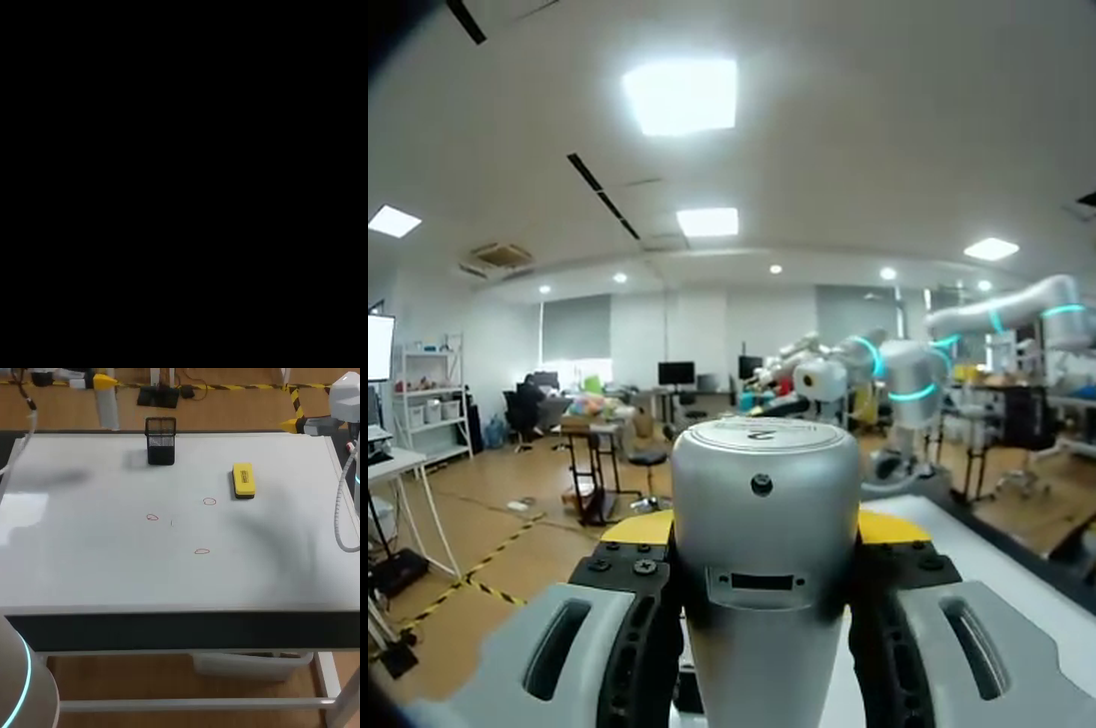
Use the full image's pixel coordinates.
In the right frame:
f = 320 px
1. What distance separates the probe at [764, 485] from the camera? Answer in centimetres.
approx. 7 centimetres
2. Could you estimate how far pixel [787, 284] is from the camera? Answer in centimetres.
approx. 534 centimetres
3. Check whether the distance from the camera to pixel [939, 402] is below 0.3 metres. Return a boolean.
false
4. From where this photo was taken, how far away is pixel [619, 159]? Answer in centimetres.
approx. 193 centimetres
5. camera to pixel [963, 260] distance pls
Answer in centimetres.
approx. 374 centimetres
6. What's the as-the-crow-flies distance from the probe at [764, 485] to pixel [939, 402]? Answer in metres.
approx. 0.65 metres
